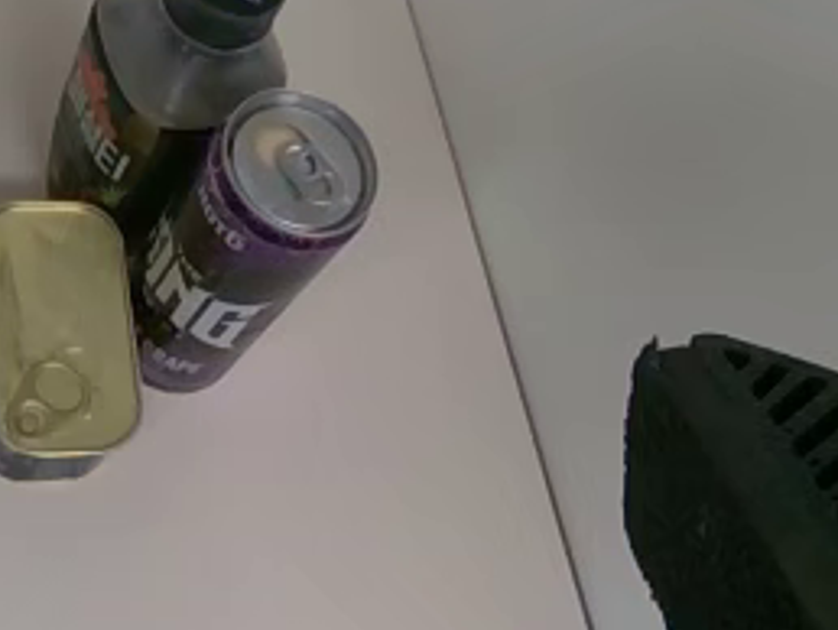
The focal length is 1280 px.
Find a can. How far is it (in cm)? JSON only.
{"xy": [280, 189], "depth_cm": 41.0}
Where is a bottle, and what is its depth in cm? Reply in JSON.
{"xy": [180, 50], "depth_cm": 43.2}
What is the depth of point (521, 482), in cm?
57.5
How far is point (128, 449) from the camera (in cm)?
51.5
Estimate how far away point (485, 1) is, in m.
0.605
